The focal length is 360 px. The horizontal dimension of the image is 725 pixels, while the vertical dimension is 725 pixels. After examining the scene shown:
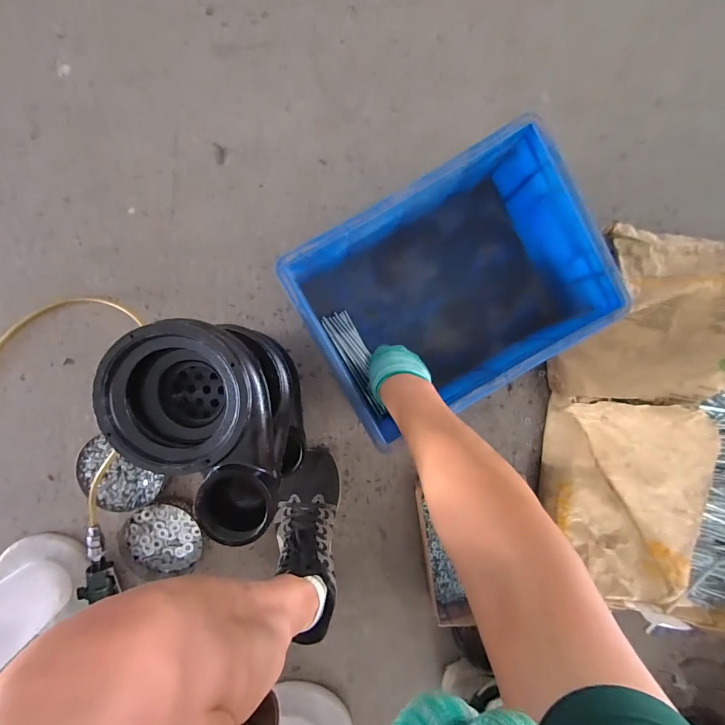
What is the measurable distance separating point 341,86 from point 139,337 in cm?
52.6

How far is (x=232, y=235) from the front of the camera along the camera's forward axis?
61.9cm

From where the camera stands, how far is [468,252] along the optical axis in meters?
0.630

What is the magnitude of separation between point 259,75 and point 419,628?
0.968m

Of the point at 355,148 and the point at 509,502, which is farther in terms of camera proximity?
the point at 355,148

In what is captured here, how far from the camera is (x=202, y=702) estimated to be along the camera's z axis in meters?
0.218

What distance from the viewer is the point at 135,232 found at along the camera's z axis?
0.610m

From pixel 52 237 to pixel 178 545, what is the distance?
551 mm

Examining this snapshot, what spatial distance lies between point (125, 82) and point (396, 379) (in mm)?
642

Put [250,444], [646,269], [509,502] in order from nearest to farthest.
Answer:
[509,502], [250,444], [646,269]

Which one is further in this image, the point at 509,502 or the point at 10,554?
the point at 10,554

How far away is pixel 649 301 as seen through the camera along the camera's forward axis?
0.552 meters

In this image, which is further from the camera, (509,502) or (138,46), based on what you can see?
(138,46)

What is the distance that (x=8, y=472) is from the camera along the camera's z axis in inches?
23.17

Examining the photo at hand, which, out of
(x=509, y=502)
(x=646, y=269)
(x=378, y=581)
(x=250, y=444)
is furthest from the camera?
(x=378, y=581)

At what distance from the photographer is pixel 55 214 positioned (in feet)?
1.964

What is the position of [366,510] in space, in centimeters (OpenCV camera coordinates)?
(0.8, 26.6, 63.4)

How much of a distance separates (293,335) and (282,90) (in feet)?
1.295

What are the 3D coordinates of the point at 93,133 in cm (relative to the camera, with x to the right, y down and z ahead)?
(-42.9, -36.2, 59.8)

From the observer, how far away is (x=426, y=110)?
0.622m

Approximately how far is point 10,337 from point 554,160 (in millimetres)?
849

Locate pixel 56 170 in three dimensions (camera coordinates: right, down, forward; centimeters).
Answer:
(-48.8, -30.4, 59.5)

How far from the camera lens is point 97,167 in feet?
1.978
